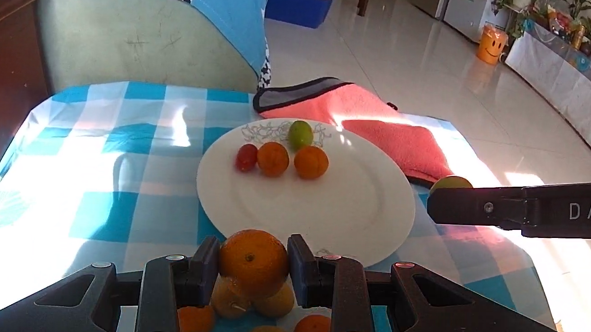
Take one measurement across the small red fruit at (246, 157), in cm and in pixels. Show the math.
Actual span ≈ 2.8 cm
Edges: (245, 172), (247, 144)
Span in pixels = sqrt((247 - 245)^2 + (172 - 144)^2) = 28 px
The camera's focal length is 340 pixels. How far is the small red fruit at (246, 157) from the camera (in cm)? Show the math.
Depth = focal length * actual span / span in pixels = 340 * 2.8 / 28 = 34.0 cm
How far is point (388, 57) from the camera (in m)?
1.589
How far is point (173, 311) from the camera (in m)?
0.072
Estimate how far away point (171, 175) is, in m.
0.320
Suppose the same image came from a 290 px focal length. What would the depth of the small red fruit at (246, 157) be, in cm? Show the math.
Depth = focal length * actual span / span in pixels = 290 * 2.8 / 28 = 29.0 cm
